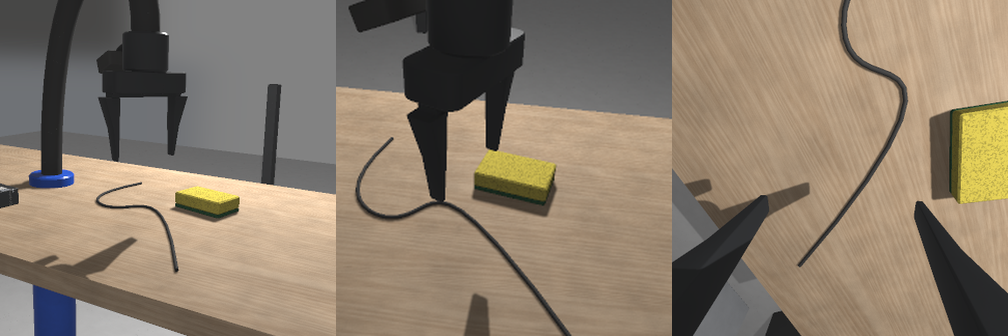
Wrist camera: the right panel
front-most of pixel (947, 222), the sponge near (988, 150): the sponge near (988, 150)
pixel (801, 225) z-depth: 0.290 metres
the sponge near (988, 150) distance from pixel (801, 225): 0.226 metres
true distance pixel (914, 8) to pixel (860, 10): 0.045 metres
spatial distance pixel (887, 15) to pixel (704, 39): 0.167 metres
